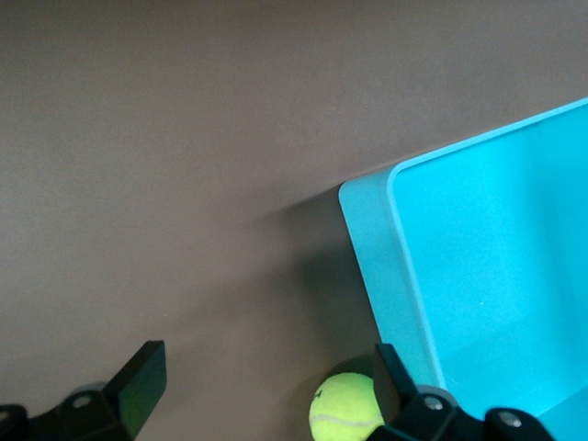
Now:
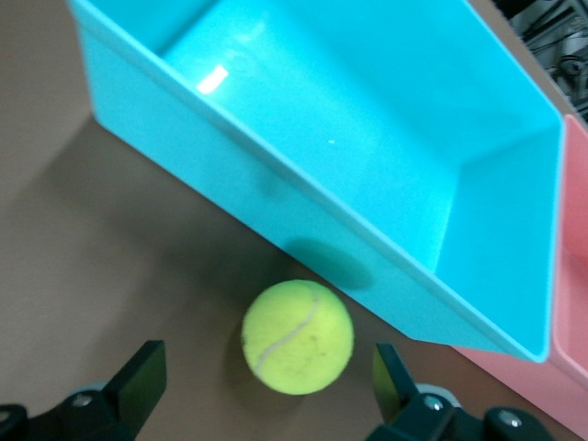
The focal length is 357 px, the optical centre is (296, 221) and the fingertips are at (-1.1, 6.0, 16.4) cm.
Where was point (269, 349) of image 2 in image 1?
[330, 418]
